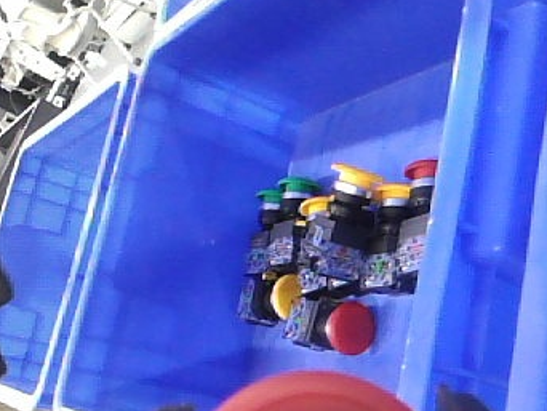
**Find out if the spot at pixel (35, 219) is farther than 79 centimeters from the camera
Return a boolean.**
True

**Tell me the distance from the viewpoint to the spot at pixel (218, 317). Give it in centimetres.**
69.1

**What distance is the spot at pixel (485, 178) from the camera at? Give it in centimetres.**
29.1

